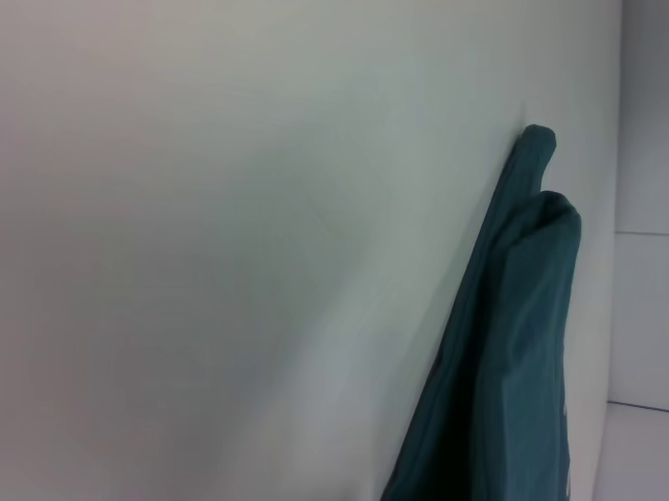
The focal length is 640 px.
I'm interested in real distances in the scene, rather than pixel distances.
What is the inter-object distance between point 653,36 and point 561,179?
480 millimetres

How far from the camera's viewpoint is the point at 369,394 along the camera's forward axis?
18.2 centimetres

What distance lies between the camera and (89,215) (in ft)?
0.288

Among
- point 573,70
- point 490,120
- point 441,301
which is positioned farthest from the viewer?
point 573,70

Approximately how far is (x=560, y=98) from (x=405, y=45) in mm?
304

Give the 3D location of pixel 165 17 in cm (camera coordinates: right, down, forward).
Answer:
(-2.5, -3.6, 9.8)

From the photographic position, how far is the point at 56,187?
3.27 inches

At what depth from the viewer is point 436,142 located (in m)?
0.219

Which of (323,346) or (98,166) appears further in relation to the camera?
(323,346)

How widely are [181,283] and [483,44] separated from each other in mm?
202

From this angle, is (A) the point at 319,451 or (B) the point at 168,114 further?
(A) the point at 319,451

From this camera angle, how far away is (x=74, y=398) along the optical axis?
3.47 inches

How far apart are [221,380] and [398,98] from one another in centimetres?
10.4

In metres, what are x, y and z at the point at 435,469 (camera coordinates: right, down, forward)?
(0.038, 0.075, 0.225)

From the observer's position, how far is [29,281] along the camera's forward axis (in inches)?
3.17

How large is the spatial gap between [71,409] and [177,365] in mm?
21

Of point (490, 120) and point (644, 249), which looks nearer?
point (490, 120)

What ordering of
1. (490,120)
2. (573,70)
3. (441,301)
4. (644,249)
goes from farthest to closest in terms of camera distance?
(644,249), (573,70), (490,120), (441,301)

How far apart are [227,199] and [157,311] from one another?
25 mm

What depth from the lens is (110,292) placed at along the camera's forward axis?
0.092 meters

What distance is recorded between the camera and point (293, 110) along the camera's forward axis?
0.133m

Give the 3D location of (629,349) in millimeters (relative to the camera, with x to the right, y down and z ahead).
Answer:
(525, 164, 1117)

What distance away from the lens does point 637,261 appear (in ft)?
3.333
